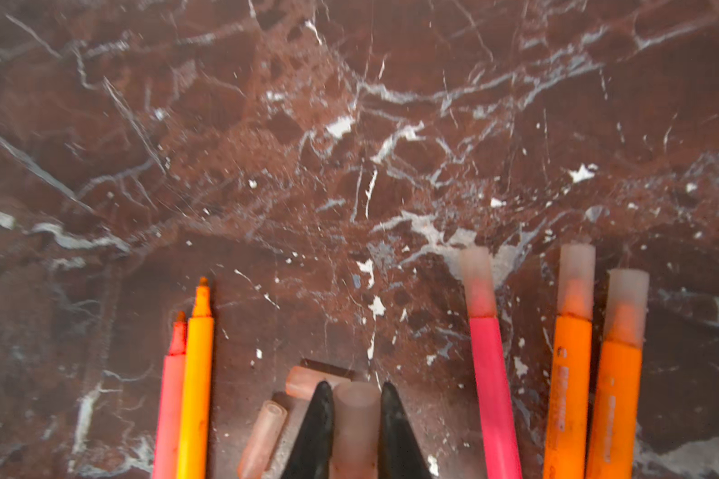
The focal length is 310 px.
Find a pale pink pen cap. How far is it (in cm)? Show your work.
Location: (627, 281)
Edges: (623, 342), (630, 269)
Size in pixels = √((630 - 623)² + (342 - 269)²) = 73 px
Real size ≈ 3.4 cm
Depth = focal length × real size / size in pixels = 310 × 3.4 / 73 = 14.4 cm
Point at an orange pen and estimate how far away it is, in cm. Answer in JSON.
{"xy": [570, 369], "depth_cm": 14.8}
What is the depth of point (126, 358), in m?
0.22
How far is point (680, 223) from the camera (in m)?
0.16
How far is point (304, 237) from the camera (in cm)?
21.3
